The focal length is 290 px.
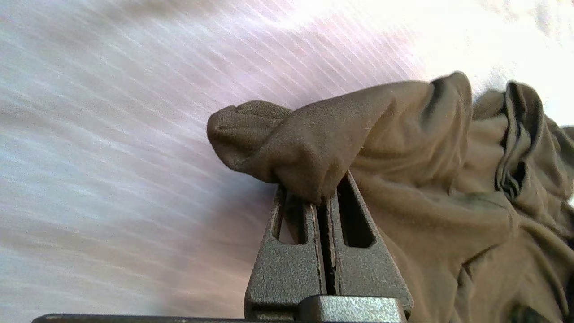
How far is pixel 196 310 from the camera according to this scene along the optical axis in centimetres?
13.1

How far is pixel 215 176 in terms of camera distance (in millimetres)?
139

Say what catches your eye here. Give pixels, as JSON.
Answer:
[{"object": "garment", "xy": [426, 148]}]

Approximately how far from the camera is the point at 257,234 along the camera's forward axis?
14.5cm

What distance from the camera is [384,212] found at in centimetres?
18.0
